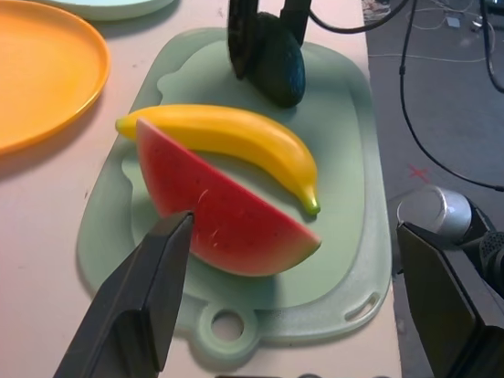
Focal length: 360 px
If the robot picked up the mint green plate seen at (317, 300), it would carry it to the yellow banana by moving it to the left in the frame.
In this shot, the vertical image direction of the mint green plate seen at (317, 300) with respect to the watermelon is down.
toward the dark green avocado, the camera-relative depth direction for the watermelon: farther
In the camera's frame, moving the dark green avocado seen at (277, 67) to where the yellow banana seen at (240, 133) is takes 0.027 metres to the left, 0.067 metres down and 0.051 metres back.
